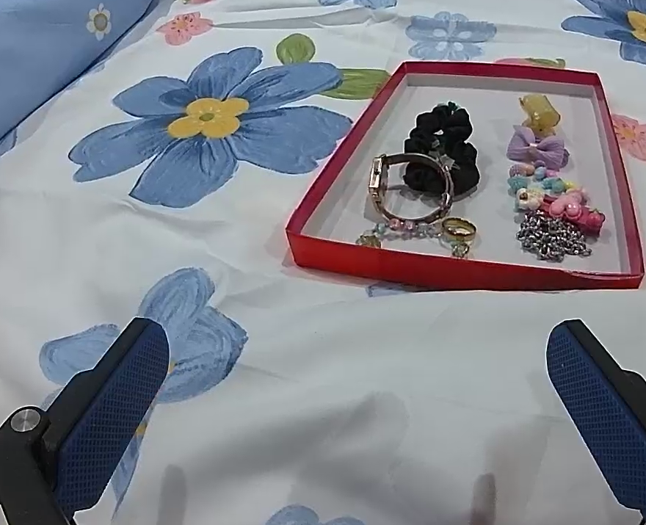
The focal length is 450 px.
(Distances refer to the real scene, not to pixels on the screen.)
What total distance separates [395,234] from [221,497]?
0.20 metres

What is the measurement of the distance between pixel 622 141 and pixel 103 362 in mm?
412

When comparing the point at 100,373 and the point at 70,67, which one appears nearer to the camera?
the point at 100,373

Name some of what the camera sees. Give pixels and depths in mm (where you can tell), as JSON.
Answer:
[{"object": "chain", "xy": [555, 236]}, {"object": "ring", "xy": [459, 228]}, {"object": "red shallow tray", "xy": [456, 270], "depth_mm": 236}, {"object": "purple bow", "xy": [537, 147], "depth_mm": 316}, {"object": "black scrunchie", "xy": [442, 145], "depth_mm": 325}, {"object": "watch", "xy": [404, 189], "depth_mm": 329}]

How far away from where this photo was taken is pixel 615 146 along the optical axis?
27.9 centimetres

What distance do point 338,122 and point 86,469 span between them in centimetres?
36.9

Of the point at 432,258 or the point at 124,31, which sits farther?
the point at 124,31

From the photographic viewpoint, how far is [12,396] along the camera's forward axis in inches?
8.12

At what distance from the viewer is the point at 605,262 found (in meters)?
0.24

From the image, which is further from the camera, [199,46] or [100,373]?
[199,46]

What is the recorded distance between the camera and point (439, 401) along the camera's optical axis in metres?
0.17

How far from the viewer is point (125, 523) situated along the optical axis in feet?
0.49

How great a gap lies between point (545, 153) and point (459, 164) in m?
0.07

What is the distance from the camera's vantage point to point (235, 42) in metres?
0.52

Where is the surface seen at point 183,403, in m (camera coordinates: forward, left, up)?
(0.172, 0.056, -0.058)

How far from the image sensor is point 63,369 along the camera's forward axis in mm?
215

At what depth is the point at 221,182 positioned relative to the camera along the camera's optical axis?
0.34 meters

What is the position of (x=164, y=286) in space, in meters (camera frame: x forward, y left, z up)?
(0.237, 0.086, -0.015)
